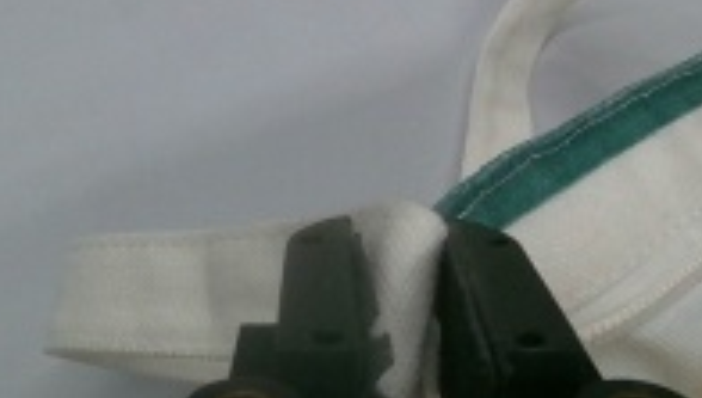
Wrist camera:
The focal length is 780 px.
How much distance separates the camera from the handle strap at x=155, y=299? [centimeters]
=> 14.3 cm.
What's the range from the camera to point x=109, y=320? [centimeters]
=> 14.8 cm.
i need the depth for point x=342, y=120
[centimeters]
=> 26.4 cm.
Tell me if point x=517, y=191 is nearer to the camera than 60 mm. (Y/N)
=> N.
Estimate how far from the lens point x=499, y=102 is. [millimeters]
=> 270 mm.
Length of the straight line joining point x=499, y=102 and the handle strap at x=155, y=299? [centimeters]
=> 16.2 cm.
